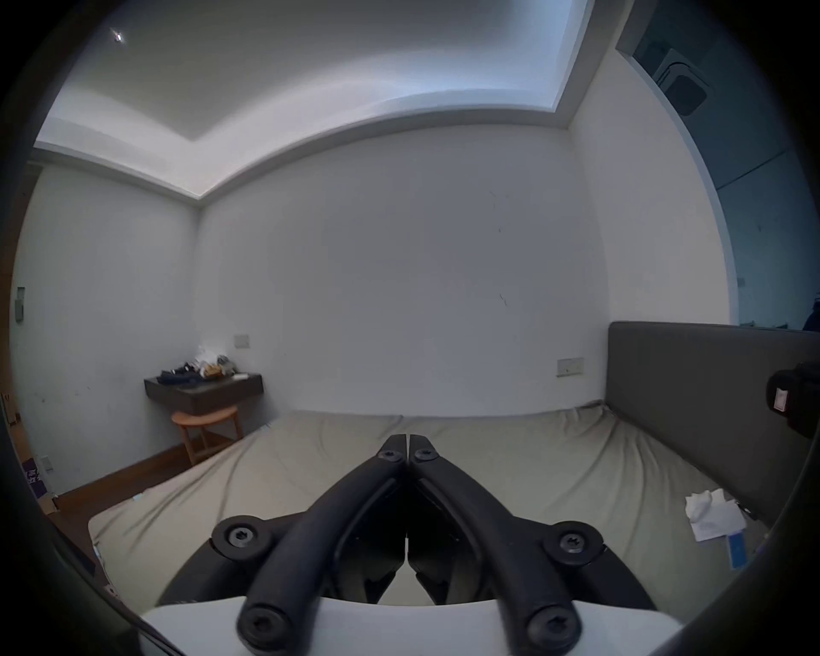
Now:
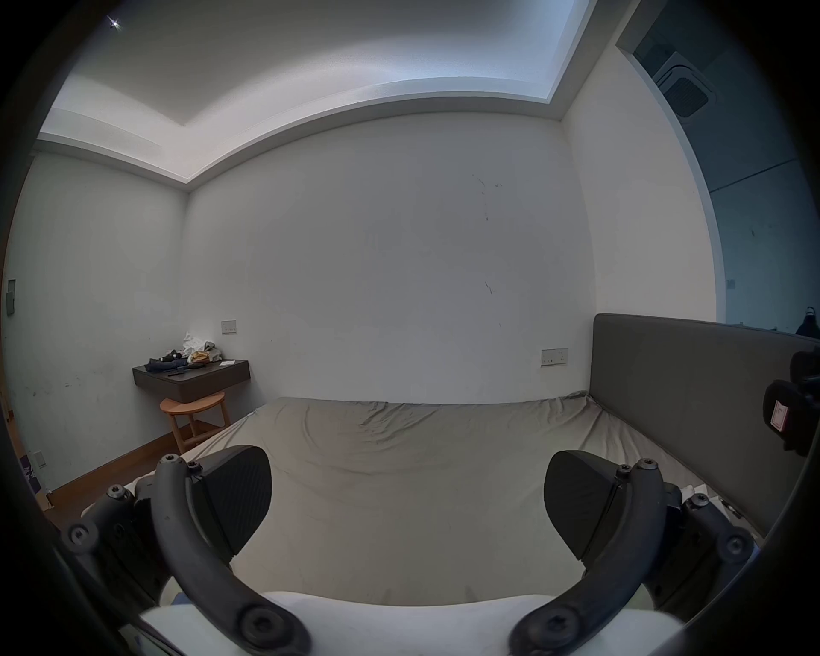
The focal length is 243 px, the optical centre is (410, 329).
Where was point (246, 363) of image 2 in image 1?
[259, 377]
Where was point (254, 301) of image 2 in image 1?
[268, 315]
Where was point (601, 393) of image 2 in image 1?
[617, 401]
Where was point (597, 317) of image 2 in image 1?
[612, 325]
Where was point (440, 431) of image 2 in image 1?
[457, 444]
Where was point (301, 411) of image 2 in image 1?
[315, 425]
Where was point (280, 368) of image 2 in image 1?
[294, 382]
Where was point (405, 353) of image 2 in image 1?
[420, 367]
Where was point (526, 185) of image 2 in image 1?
[536, 195]
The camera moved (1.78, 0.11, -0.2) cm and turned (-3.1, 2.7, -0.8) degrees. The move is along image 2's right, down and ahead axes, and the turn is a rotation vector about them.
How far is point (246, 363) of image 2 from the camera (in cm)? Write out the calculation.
Same point in image 1: (259, 377)
Lens distortion: too large to triangulate
Depth by eye ~ 148.5 cm
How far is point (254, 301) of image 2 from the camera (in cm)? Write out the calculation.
Same point in image 1: (268, 315)
Lens distortion: too large to triangulate
Depth by eye ~ 145.1 cm
